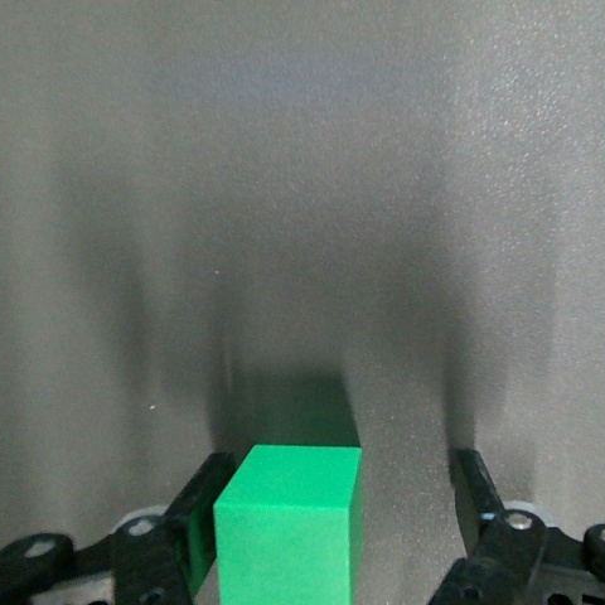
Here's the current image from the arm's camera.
How far are the tips of the gripper jaws from the green cube? Round it.
Answer:
Something like 0.04 meters.
